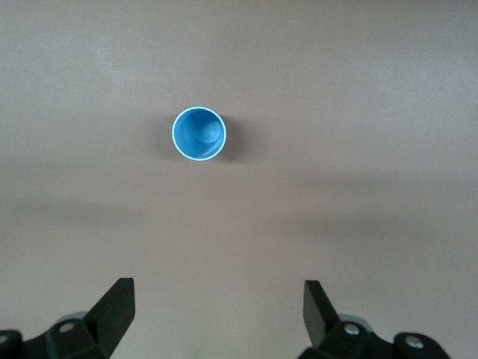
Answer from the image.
right of the claw: the small light-blue plastic tumbler at (198,127)? Return JSON. -> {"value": false}
Gripper vs the small light-blue plastic tumbler at (198,127) in the camera picture: move up or move down to point straight at it? Return JSON. -> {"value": "up"}
How far away does the small light-blue plastic tumbler at (198,127) sit from the point where this was shot (centimetres)? A rough figure will do. Return JSON. -> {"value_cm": 51}
